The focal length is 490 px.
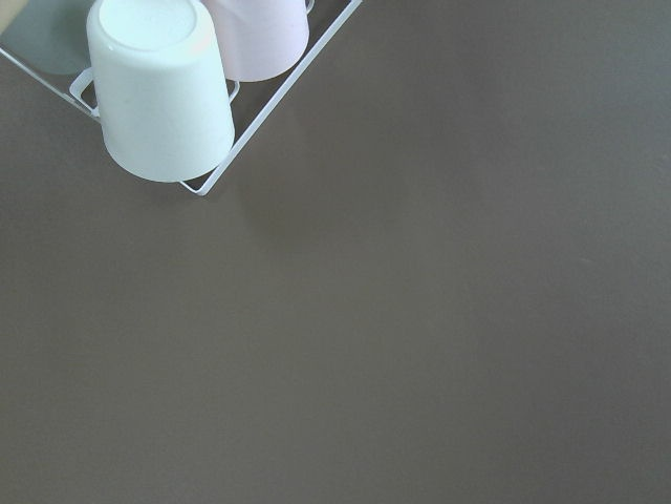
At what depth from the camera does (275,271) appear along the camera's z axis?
373mm

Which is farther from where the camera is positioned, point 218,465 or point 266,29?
point 218,465

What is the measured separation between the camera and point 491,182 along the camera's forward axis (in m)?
0.377

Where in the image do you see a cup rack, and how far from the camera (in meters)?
(202, 190), 0.375 meters

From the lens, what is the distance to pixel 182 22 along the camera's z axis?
0.226 meters

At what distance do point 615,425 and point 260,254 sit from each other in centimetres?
29.6

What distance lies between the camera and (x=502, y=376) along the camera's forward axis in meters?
0.367

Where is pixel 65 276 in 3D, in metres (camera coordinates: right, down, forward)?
(-0.208, 0.017, 0.374)

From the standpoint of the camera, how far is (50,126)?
1.258 feet

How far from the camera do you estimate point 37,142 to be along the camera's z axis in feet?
1.255

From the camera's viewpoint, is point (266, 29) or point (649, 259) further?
point (649, 259)

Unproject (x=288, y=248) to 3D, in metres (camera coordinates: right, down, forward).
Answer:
(-0.036, -0.005, 0.375)

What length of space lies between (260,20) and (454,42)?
0.186 metres

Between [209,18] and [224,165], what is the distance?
153 millimetres

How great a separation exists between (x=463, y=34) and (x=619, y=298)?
23.8 centimetres

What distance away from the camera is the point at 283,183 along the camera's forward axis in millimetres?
378

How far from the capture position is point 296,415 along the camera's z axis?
0.365 m

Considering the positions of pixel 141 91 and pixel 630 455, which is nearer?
pixel 141 91
